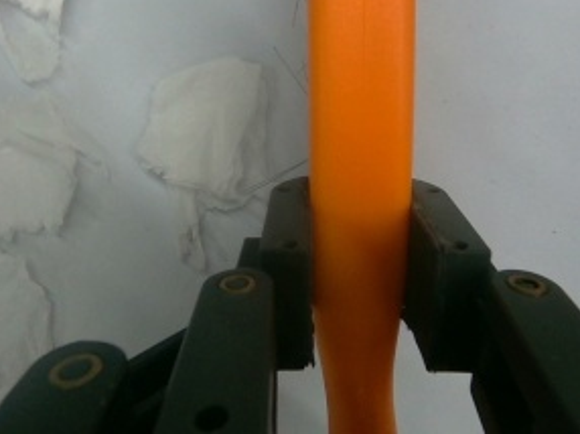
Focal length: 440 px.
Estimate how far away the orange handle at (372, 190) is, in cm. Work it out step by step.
True size ≈ 2.0 cm
Endpoints: (311, 190), (410, 190)
Size in pixels = 410 - 311 = 99 px
Distance = focal length · true size / size in pixels = 440 · 2.0 / 99 = 8.9 cm
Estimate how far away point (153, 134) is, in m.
0.163
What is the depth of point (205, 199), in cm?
16.2
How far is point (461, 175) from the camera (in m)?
0.176
